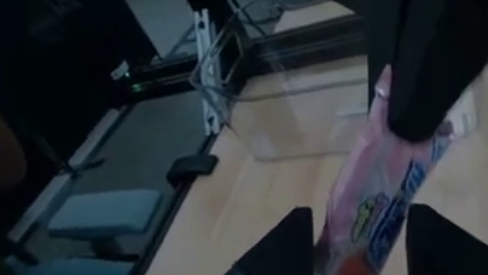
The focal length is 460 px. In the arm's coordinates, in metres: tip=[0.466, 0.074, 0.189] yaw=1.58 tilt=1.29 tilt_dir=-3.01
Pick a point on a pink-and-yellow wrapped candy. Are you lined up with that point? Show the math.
Pink-and-yellow wrapped candy: at (374, 207)
Where the gripper would land if lowered straight down: (348, 223)
Gap right in the image ~ 0.007 m
Gap up in the image ~ 0.003 m
Image right, in the arm's axes = (cos(yaw), sin(yaw)) = (cos(1.58), sin(1.58)) = (-0.009, 1.000)
Image up, in the arm's axes = (-sin(yaw), cos(yaw)) = (-1.000, -0.009)
Move = gap right * image right + gap up * image up = 0.007 * (-0.009, 1.000) + 0.003 * (-1.000, -0.009) = (-0.003, 0.007) m
New position = tip + move = (0.466, 0.074) + (-0.003, 0.007) = (0.463, 0.081) m
Length of the move = sqrt((-0.003)**2 + 0.007**2) = 0.008 m
Lined up (within 0.02 m)? 0.008 < 0.02, so yes
